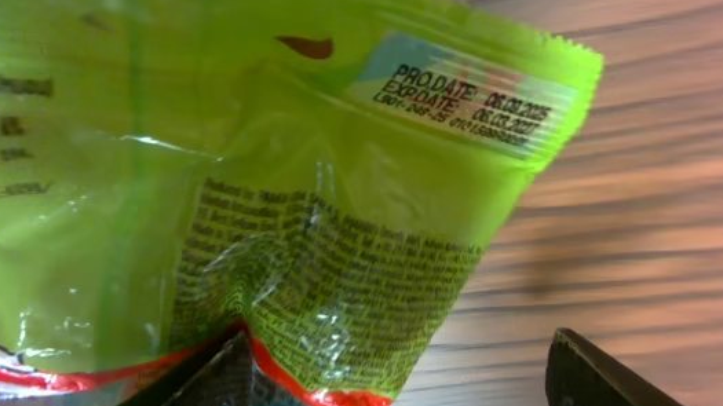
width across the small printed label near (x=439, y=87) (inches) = 0.6
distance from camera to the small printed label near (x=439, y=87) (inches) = 3.3
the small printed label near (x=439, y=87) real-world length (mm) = 39
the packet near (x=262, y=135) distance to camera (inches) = 3.3
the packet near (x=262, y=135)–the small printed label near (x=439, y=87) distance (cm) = 3.5
